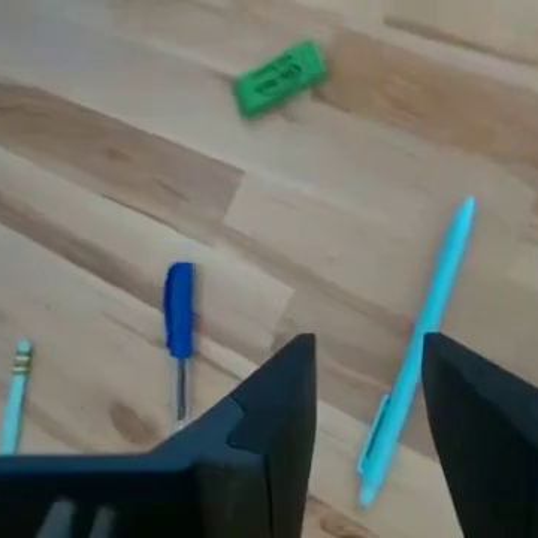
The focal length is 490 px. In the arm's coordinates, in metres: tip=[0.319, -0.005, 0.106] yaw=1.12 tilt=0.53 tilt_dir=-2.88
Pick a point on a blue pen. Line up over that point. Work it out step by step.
Blue pen: pixel (398, 401)
Going straight down, the gripper lands at: (445, 319)
Offset right in the picture ≈ -0.022 m
Offset up in the picture ≈ -0.038 m
Picture right, in the arm's axes = (cos(yaw), sin(yaw)) = (cos(1.12), sin(1.12)) = (0.436, 0.900)
Picture up, in the arm's axes = (-sin(yaw), cos(yaw)) = (-0.900, 0.436)
Move = offset right · picture right + offset up · picture up = -0.022 · (0.436, 0.900) + (-0.038) · (-0.900, 0.436) = (0.025, -0.036) m
Target = tip + move = (0.319, -0.005) + (0.025, -0.036) = (0.344, -0.041) m
Length of the move = √(0.025² + (-0.036)²) = 0.044 m
Lined up before moving (within 0.02 m)? 0.044 ≥ 0.02, so no
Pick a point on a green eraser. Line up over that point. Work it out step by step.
Green eraser: pixel (268, 84)
Going straight down, the gripper lands at: (445, 319)
Offset right in the picture ≈ -0.087 m
Offset up in the picture ≈ 0.117 m
Picture right, in the arm's axes = (cos(yaw), sin(yaw)) = (cos(1.12), sin(1.12)) = (0.436, 0.900)
Picture up, in the arm's axes = (-sin(yaw), cos(yaw)) = (-0.900, 0.436)
Move = offset right · picture right + offset up · picture up = -0.087 · (0.436, 0.900) + 0.117 · (-0.900, 0.436) = (-0.143, -0.027) m
Target = tip + move = (0.319, -0.005) + (-0.143, -0.027) = (0.176, -0.032) m
Length of the move = √((-0.143)² + (-0.027)²) = 0.146 m
Lined up before moving (within 0.02 m)? 0.146 ≥ 0.02, so no
